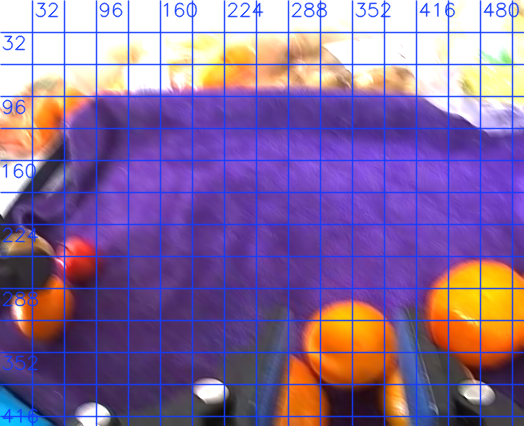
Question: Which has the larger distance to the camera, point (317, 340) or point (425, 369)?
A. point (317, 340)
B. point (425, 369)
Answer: A

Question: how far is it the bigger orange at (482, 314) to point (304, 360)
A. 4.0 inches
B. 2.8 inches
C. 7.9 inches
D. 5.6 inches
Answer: B

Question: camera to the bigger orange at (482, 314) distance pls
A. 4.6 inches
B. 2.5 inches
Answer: A

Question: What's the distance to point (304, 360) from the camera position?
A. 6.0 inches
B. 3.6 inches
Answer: A

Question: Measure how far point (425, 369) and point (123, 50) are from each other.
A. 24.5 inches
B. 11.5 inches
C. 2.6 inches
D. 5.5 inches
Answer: B

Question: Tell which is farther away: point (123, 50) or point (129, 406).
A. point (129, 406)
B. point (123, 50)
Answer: B

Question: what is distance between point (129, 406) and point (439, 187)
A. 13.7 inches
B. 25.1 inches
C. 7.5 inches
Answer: C

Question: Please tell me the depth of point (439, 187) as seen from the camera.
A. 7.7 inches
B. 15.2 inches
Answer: A

